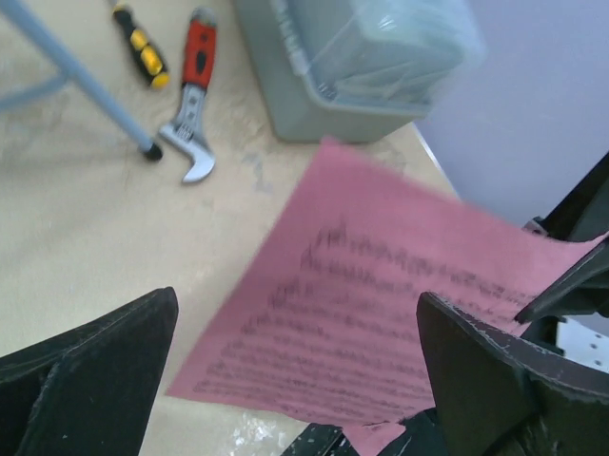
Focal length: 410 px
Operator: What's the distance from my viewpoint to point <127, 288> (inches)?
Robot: 14.9 inches
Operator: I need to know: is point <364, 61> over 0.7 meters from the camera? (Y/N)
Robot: N
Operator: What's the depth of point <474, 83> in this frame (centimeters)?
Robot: 67.2 centimeters
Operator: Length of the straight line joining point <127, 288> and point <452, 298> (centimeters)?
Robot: 29.7 centimeters
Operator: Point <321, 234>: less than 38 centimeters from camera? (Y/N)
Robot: Y
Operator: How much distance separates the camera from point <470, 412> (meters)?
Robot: 0.096 meters
